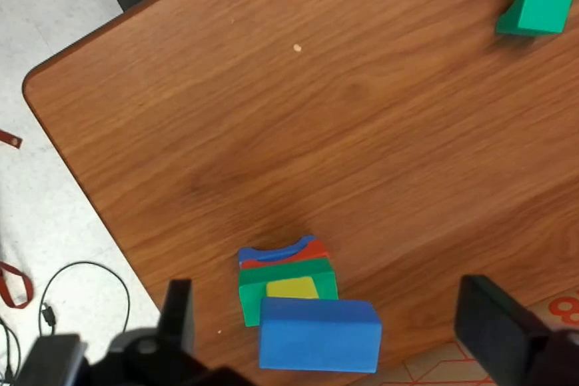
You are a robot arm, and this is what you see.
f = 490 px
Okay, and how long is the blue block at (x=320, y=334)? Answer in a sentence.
The longest visible dimension of the blue block at (x=320, y=334) is 6.0 centimeters.

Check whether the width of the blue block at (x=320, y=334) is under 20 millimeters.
Nope

